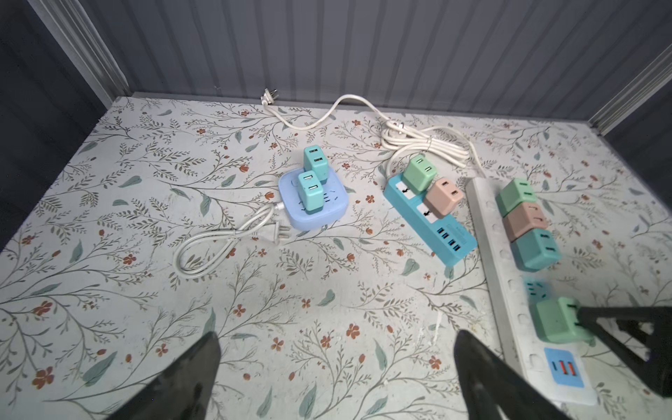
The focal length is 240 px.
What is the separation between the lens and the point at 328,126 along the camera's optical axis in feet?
1.652

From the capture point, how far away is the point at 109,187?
37.3cm

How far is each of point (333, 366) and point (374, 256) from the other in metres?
0.146

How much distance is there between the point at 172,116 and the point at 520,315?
663 millimetres

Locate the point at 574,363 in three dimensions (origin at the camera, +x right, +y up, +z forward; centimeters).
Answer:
(27.9, -16.9, 27.6)

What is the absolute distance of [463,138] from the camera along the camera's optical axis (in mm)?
479

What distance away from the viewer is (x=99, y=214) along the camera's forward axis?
0.348 m

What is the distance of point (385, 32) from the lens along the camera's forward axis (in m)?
0.467

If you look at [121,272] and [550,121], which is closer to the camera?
[121,272]

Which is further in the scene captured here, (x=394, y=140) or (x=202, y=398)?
(x=394, y=140)

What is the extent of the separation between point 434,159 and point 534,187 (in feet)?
0.655

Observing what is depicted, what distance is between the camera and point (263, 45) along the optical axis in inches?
18.72

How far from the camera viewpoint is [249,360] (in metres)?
0.272

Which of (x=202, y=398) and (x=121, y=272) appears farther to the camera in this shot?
(x=121, y=272)

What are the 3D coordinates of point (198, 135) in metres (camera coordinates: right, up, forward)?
(-0.264, 0.134, 0.452)

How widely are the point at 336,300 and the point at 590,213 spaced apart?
0.509 m

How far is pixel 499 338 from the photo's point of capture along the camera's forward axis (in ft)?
1.027

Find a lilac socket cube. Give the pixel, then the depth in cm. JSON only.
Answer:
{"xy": [318, 217], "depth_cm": 34.8}
